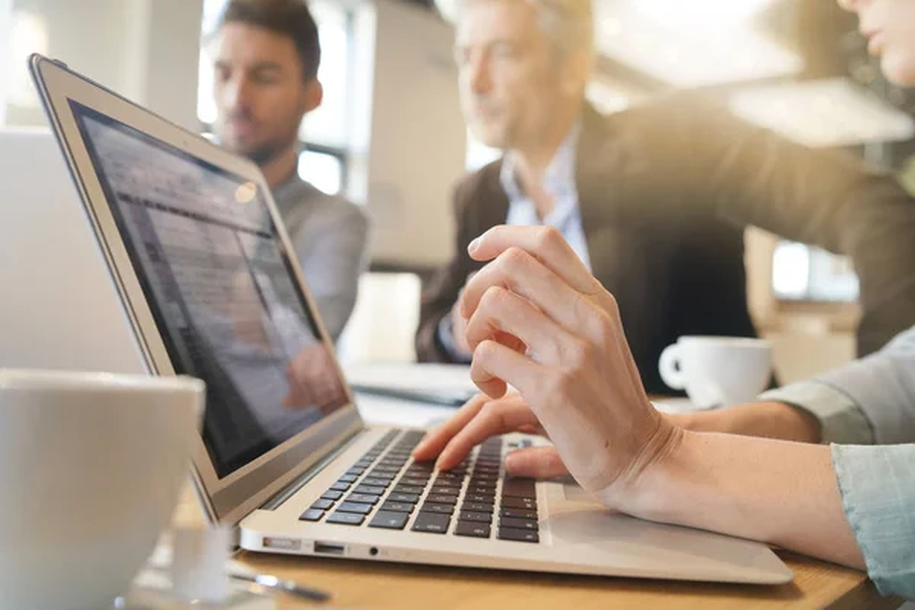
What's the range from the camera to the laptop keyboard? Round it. Roughly 0.55 m from the viewpoint.
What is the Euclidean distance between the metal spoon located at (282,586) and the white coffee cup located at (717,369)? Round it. They're about 0.58 m apart.
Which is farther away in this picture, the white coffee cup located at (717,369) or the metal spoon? My answer is the white coffee cup.
